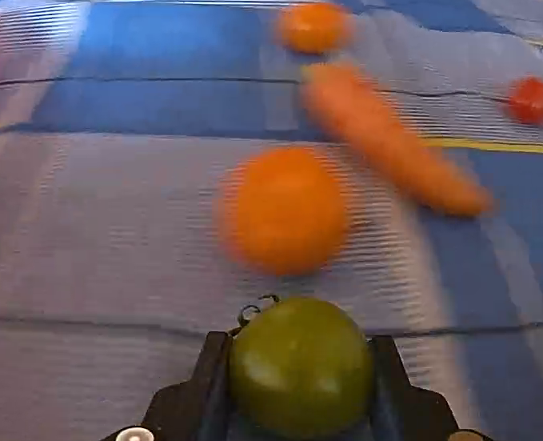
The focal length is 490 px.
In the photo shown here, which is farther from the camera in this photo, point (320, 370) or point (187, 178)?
point (187, 178)

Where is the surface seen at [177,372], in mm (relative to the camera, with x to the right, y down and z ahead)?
(-26, 41, 128)

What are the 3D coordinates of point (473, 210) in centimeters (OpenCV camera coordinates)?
(7.8, -0.4, 18.0)

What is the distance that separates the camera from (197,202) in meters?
0.18

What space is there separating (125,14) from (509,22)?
12.52 inches

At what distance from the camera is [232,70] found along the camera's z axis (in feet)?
0.86

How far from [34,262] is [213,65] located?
0.520 feet

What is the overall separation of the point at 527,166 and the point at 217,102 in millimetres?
157

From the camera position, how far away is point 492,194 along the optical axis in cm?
19.8

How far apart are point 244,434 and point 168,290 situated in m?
0.05

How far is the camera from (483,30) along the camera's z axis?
348 millimetres

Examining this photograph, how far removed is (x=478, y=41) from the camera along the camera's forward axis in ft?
1.08

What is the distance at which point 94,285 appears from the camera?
0.15 meters

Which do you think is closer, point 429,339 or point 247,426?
point 247,426

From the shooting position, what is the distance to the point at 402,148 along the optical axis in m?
0.19

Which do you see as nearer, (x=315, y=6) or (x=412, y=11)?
(x=315, y=6)

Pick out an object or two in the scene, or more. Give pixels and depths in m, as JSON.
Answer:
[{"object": "green fruit", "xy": [304, 367], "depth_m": 0.099}, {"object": "small orange", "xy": [314, 27], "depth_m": 0.276}, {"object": "blue checked bedspread", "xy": [110, 222], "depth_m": 0.170}, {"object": "red tomato", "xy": [532, 99], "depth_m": 0.236}, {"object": "carrot", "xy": [394, 142], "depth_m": 0.190}]

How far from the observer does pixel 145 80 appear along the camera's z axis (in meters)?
0.25
